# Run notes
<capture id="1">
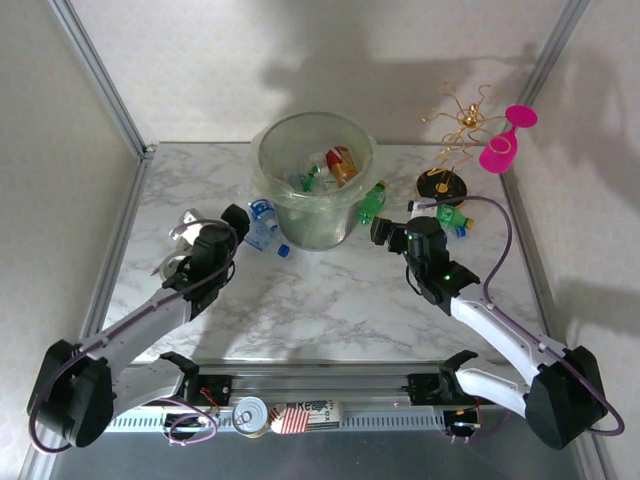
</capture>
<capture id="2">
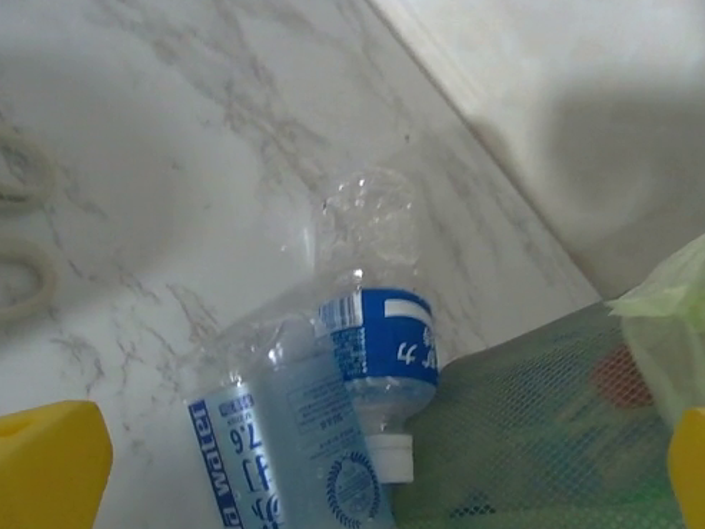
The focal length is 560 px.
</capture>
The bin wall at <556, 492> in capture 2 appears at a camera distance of 0.213 m.
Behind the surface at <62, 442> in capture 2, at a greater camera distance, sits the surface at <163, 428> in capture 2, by 0.155 m.
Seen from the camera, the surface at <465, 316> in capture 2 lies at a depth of 0.408 m.
